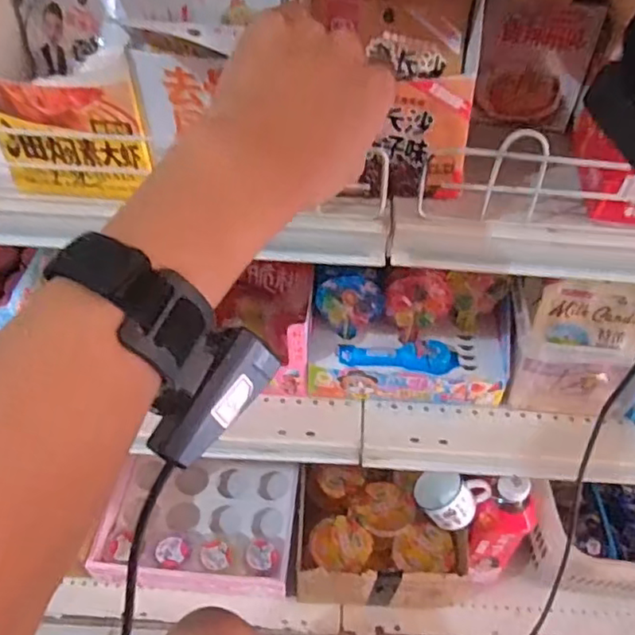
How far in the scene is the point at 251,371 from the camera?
0.921 ft

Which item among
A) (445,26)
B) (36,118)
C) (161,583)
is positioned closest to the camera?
(36,118)

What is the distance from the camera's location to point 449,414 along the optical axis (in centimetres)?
64.5

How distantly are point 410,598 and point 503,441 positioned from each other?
1.245 ft

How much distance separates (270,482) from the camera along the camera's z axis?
1.025m

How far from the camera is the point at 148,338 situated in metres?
0.231

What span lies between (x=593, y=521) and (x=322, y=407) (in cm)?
60.2

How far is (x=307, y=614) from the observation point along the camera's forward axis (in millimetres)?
884

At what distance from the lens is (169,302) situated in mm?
236

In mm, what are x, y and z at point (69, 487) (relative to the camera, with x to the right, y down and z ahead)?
(-88, 61, 211)

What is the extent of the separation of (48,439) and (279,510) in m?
0.811

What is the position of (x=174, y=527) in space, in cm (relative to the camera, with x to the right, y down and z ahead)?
(-24.2, 36.2, 99.2)

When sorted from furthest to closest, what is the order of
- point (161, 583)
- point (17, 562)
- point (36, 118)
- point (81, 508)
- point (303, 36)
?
1. point (161, 583)
2. point (36, 118)
3. point (303, 36)
4. point (81, 508)
5. point (17, 562)

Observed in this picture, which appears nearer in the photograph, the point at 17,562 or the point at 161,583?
the point at 17,562

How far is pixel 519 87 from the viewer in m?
0.498

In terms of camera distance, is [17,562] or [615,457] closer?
[17,562]

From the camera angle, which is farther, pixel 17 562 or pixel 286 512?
pixel 286 512

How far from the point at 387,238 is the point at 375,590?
2.150ft

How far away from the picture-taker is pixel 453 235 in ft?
1.388

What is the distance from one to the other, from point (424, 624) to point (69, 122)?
830 mm

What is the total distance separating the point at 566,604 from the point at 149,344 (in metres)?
0.937

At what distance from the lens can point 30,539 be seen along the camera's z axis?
0.198 metres

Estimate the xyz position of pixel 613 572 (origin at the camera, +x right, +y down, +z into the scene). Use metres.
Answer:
(0.408, 0.351, 0.769)
